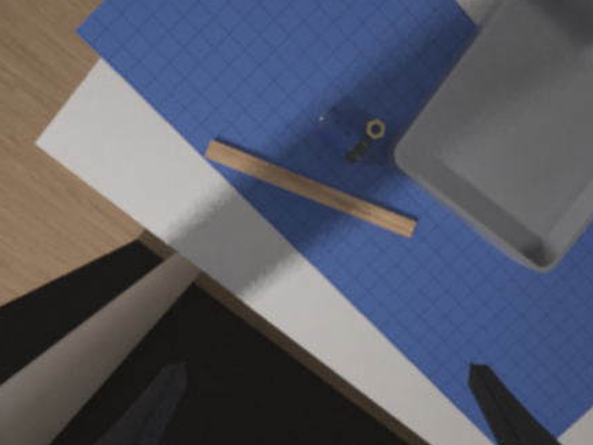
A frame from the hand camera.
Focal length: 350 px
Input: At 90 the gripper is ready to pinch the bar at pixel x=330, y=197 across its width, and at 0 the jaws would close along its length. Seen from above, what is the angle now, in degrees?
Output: approximately 23 degrees
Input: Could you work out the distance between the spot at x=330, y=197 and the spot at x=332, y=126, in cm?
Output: approximately 6.9 centimeters
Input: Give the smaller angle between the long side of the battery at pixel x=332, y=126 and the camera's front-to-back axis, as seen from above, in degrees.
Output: approximately 49 degrees
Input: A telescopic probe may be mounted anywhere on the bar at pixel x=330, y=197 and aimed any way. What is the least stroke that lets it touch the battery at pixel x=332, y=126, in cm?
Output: approximately 2.9 centimeters
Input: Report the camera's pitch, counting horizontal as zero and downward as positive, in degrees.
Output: approximately 80 degrees
